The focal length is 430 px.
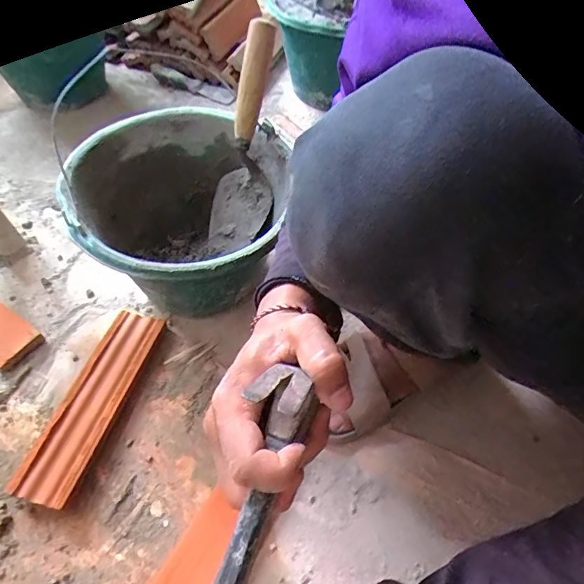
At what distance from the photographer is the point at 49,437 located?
451 mm

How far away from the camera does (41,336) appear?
53.5cm

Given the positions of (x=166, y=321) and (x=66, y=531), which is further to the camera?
(x=166, y=321)

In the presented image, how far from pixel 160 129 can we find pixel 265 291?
30.7 cm

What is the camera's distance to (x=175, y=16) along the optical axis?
2.733 ft

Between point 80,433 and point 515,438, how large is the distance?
489 mm

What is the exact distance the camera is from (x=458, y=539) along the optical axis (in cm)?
45.2

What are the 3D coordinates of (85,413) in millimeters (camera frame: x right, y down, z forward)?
(-224, 132, 467)

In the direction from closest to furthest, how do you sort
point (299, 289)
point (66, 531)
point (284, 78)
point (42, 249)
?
point (299, 289), point (66, 531), point (42, 249), point (284, 78)

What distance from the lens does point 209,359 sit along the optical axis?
54.3 cm

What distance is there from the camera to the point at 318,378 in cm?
23.2

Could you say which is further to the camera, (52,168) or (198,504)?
(52,168)

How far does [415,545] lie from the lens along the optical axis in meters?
0.445

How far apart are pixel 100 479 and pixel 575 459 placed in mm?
527

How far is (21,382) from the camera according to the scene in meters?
0.511

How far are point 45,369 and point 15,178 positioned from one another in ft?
1.098

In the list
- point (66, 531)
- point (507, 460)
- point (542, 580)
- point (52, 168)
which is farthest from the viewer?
point (52, 168)

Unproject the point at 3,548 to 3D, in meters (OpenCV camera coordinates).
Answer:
(-0.278, 0.248, 0.416)

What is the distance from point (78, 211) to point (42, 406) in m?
0.237

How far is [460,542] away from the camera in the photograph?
450 mm

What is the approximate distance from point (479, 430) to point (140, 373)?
405 millimetres

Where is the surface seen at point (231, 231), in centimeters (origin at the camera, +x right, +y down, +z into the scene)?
(-8.1, -8.1, 57.3)

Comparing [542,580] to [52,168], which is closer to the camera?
[542,580]
